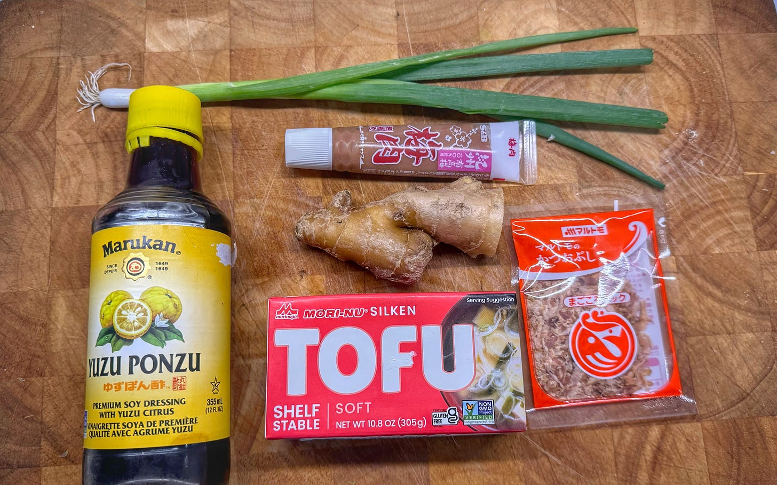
Jaw opening for the ginger root near <406, 227>? Use a full sentence.
The span of the ginger root near <406, 227> from edge to edge is 44 mm.

For a two-finger grasp, how wide is the clear plastic pouch near <596, 313>? Use a full sentence.
A gripper closing on the clear plastic pouch near <596, 313> needs an opening of about 72 mm.

Grasp planning: width of the white tube cap near <309, 148>? Use a full sentence.
The physical width of the white tube cap near <309, 148> comes out to 20 mm.

Say how far the ginger root near <406, 227> is from the clear plastic pouch near <596, 313>. Use a full sentence.
A straight line from the ginger root near <406, 227> to the clear plastic pouch near <596, 313> would be 104 mm long.

What length does the ginger root near <406, 227> have? Use a full sentence.
In real life, the ginger root near <406, 227> is about 100 mm long.

Estimate, in the real 3D scene, the distance from the yellow bottle cap near <164, 117> to the red tofu carton near <393, 364>. Use a full sentence.
The yellow bottle cap near <164, 117> and the red tofu carton near <393, 364> are 149 mm apart.

The yellow bottle cap near <164, 117>: how long? Use a full sentence.
Along its longest axis, the yellow bottle cap near <164, 117> measures 32 mm.

